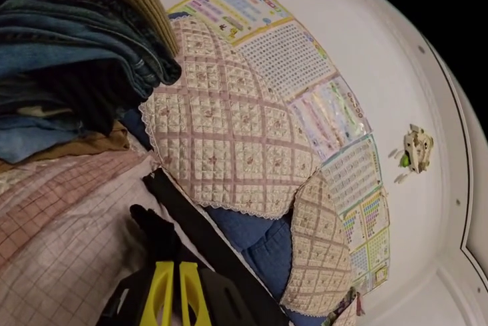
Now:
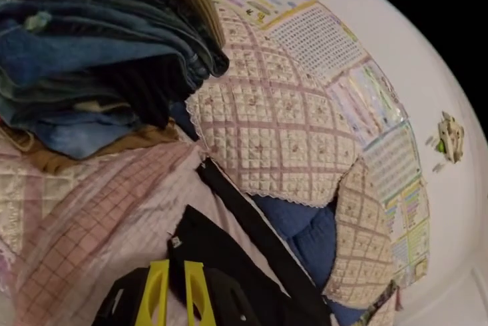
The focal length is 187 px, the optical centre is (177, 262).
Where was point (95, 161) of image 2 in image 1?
[33, 165]
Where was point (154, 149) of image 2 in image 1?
[100, 156]
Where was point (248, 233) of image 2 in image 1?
[196, 243]
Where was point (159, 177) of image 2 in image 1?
[97, 184]
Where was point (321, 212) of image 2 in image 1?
[276, 224]
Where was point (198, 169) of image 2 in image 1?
[144, 178]
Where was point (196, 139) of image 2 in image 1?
[150, 149]
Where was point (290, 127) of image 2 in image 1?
[246, 140]
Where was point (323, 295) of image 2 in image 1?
[281, 305]
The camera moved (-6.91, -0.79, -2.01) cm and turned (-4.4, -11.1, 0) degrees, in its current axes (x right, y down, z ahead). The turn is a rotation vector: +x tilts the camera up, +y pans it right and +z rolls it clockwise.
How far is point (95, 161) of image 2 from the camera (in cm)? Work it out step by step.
Same point in image 1: (33, 165)
Lens distortion: too large to triangulate
Depth by eye ≈ 35.4 cm
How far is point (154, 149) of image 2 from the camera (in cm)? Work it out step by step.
Same point in image 1: (100, 156)
Lens distortion: too large to triangulate
Depth by eye ≈ 50.0 cm
